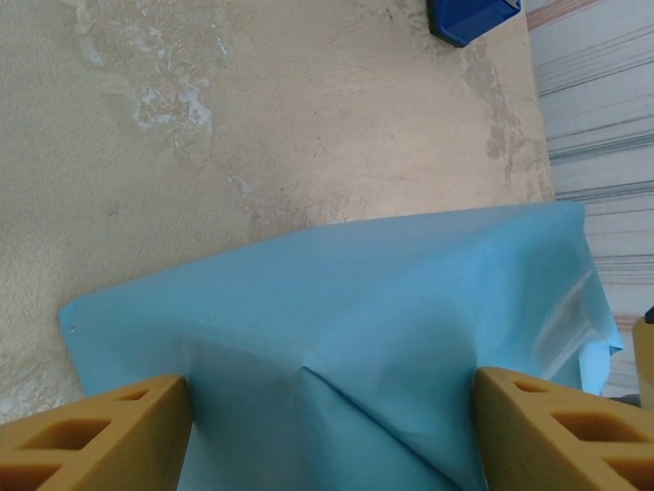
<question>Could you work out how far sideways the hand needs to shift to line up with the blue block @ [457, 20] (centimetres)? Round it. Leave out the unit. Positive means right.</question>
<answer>12</answer>
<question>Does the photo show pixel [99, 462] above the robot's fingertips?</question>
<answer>no</answer>
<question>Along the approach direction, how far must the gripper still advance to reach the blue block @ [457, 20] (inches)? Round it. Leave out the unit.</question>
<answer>14</answer>
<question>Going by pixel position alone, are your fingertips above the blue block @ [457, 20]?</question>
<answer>no</answer>
